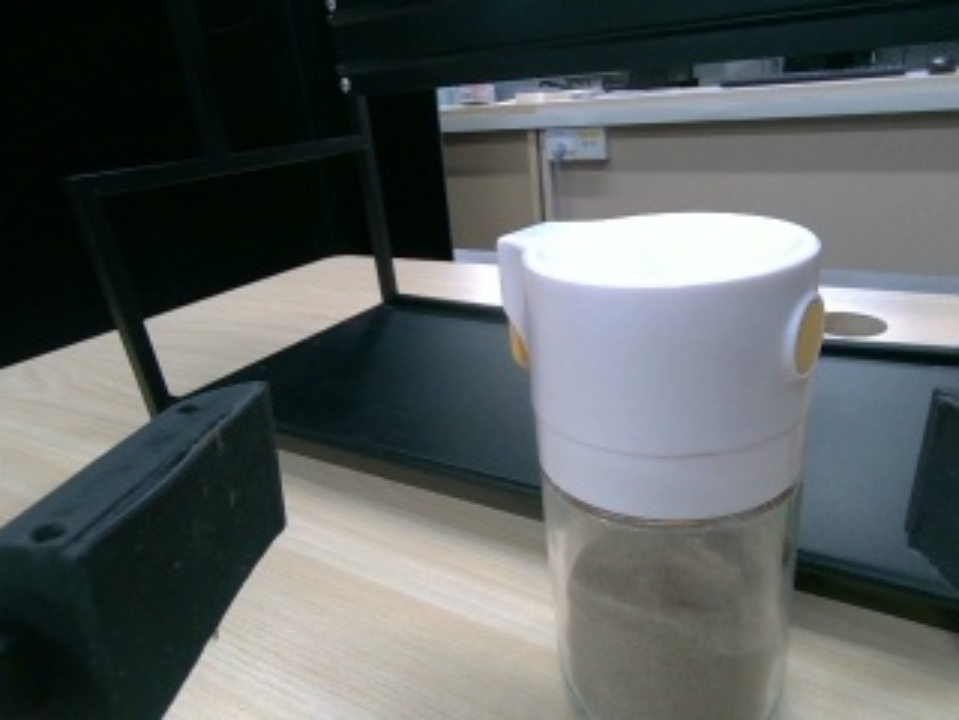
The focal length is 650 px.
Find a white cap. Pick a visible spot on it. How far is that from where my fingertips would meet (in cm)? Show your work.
Where the fingertips would meet: at (581, 398), depth ~ 11.2 cm
White cap: at (663, 307), depth ~ 11.3 cm
Forward = object depth - fingertip depth = 11.3 - 11.2 = 0.1 cm
Right of the fingertips ~ 1.4 cm
Down from the fingertips ~ -1.6 cm
Total distance = sqrt(forward**2 + right**2 + down**2) = sqrt(0.1**2 + 1.4**2 + (-1.6)**2) = 2.1 cm
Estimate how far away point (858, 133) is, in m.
1.516
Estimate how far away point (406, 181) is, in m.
1.330
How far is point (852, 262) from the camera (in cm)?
161.9
